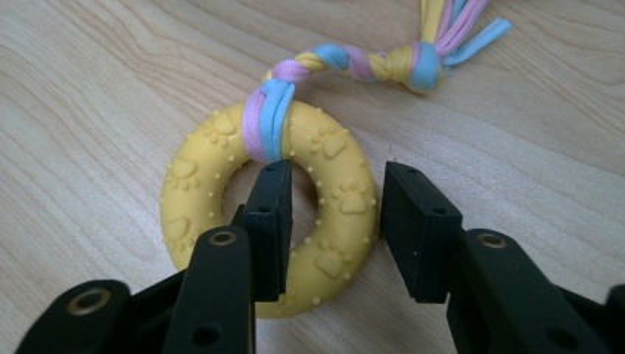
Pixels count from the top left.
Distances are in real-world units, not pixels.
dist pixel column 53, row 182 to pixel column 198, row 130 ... 65 mm
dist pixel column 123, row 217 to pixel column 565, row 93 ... 168 mm
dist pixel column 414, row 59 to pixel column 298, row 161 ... 51 mm
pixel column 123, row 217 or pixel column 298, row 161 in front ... Pixel column 298, row 161
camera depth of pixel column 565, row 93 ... 117 mm
